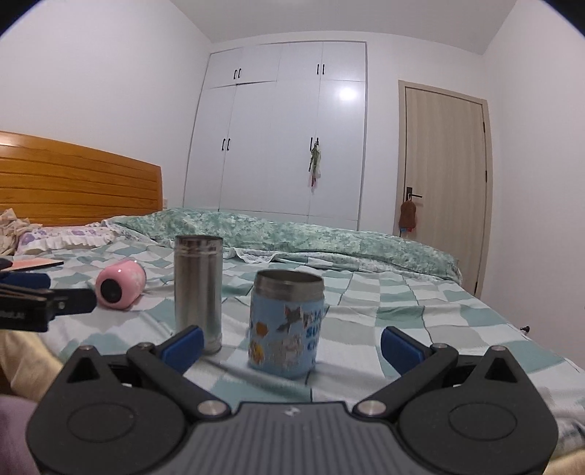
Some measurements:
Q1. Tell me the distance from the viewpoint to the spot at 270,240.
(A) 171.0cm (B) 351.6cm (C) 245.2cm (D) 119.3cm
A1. D

